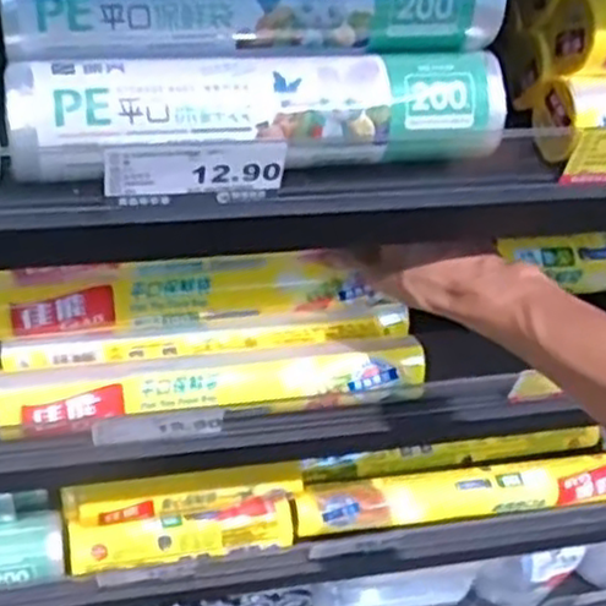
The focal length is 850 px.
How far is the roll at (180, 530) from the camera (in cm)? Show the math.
Edge pixels: (67, 552), (294, 519)
Physical size ≈ 20.8 cm
Size in pixels = √((294 - 67)² + (552 - 519)²) = 229 px
Distance = focal length × physical size / size in pixels = 850 × 20.8 / 229 = 77.2 cm
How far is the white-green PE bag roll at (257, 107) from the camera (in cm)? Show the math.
Edge pixels: (6, 123), (508, 110)
Physical size ≈ 25.5 cm
Size in pixels = √((508 - 6)² + (123 - 110)²) = 502 px
Distance = focal length × physical size / size in pixels = 850 × 25.5 / 502 = 43.2 cm
